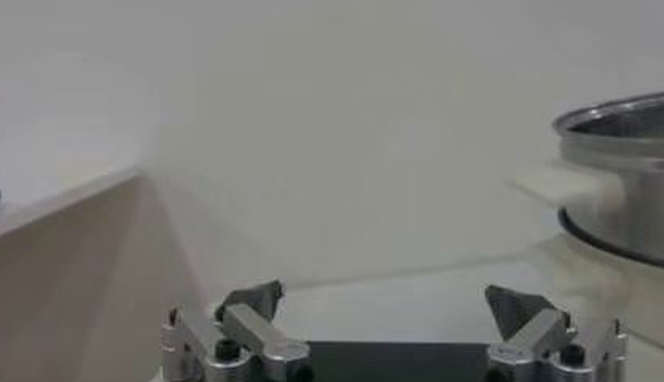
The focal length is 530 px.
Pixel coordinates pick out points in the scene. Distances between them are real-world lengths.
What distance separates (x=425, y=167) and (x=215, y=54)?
313 mm

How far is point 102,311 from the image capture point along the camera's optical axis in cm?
80.8

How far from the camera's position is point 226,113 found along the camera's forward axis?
704mm

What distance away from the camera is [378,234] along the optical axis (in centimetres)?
72.4

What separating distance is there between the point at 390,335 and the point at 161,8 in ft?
1.62

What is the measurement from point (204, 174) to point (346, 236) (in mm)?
212

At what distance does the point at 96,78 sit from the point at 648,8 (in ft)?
2.35

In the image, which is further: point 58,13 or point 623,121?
point 58,13

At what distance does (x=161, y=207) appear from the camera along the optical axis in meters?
0.75

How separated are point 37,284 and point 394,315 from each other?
54.4cm

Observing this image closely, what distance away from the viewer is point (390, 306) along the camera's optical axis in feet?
2.11

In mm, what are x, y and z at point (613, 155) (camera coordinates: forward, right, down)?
(310, 174, -22)

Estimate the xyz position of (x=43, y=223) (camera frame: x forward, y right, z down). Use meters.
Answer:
(0.778, -0.412, 0.046)

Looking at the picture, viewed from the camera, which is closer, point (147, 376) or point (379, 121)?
point (379, 121)

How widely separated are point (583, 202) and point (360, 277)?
45.5cm

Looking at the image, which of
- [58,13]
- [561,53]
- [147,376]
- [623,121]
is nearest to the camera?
[623,121]

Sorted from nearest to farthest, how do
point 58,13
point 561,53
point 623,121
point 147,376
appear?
1. point 623,121
2. point 561,53
3. point 58,13
4. point 147,376

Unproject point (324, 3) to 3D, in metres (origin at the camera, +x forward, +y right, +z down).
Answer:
(0.652, -0.009, -0.236)

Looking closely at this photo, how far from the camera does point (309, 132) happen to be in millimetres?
698

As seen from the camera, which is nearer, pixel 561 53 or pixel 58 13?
pixel 561 53

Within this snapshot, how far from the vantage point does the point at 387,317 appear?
62.0 centimetres

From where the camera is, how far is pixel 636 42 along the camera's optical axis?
62.0cm

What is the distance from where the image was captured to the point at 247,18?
0.67 metres
